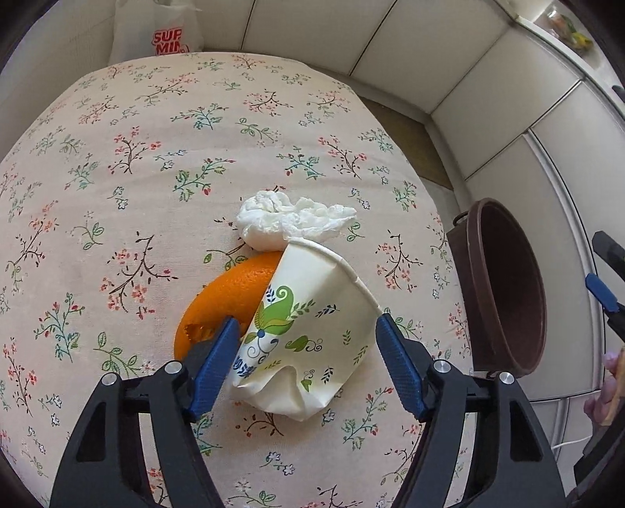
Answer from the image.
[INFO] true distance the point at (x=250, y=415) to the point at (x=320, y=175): 7.5 in
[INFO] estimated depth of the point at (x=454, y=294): 8.3 in
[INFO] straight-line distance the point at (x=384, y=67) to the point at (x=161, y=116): 33.2 in
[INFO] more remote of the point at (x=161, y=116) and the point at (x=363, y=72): the point at (x=363, y=72)
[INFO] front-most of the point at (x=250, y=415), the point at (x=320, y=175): the point at (x=250, y=415)
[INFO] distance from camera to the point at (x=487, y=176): 22.9 in
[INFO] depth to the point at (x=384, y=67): 25.2 in
